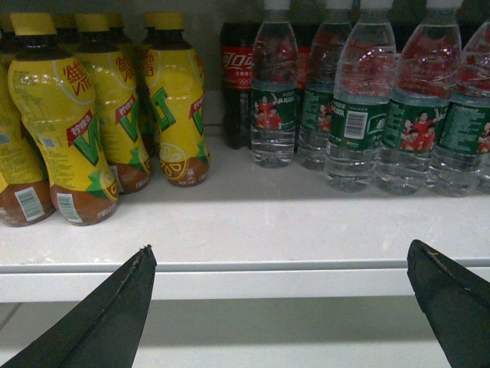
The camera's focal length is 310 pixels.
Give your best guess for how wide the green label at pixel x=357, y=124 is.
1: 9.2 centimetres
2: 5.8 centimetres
2: 5.8 centimetres
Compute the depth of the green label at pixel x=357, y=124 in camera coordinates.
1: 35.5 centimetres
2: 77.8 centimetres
1: 35.5 centimetres
